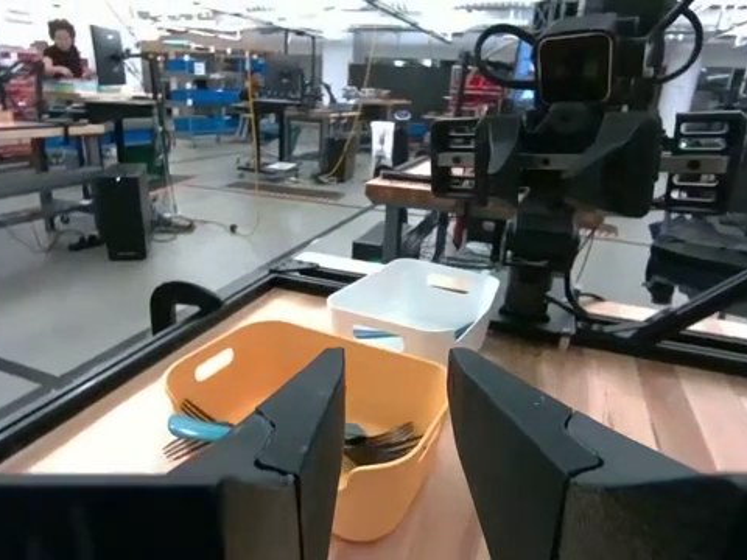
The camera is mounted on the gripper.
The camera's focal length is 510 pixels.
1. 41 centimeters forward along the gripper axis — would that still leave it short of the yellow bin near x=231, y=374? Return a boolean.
false
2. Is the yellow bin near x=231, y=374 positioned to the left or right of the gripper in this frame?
left
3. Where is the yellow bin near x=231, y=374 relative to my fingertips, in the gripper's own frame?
12.4 centimeters to the left, then 17.5 centimeters down, then 30.1 centimeters forward
